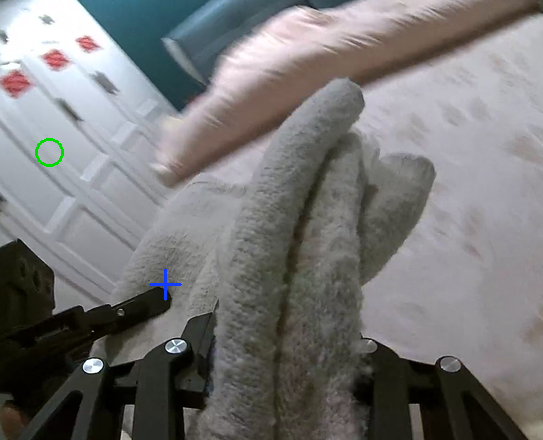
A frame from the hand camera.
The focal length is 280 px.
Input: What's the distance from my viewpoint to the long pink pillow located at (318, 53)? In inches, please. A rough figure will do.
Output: 28
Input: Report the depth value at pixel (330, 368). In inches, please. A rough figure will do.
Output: 3
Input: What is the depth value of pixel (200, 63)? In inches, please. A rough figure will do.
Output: 67
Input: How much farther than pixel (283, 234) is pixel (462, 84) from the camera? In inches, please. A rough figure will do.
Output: 16
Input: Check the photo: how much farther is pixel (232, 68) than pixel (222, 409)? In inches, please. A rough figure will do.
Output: 51
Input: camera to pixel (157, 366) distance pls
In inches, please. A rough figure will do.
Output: 3
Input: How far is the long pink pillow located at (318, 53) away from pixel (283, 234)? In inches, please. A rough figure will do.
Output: 32
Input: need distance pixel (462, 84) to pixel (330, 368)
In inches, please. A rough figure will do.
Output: 28
